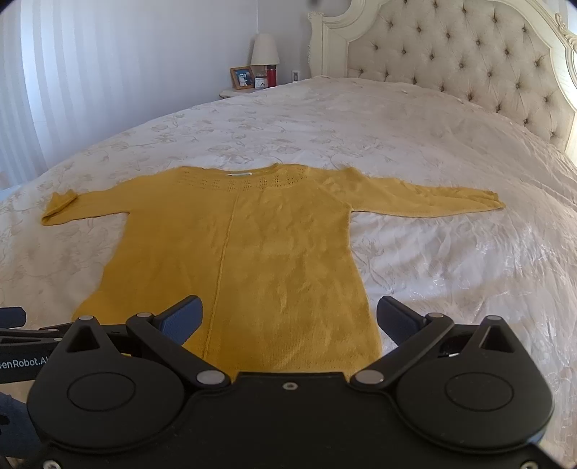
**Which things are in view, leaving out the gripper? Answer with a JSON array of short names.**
["bed", "tufted headboard", "bedspread", "yellow long-sleeved garment", "lamp", "picture frame", "nightstand", "curtain"]

**Tell me: the lamp at 265,51 or the point at 104,384, which is nearer the camera? Reply in plain English.**
Between the lamp at 265,51 and the point at 104,384, the one more in the foreground is the point at 104,384.

**The point at 236,12 is less than 0.74 meters from camera, true? Answer yes or no.**
No.

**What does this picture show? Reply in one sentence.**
A mustard-yellow long-sleeved top is spread out on a bed with a pale cover and a tufted headboard, with black gripper fingers in the foreground.

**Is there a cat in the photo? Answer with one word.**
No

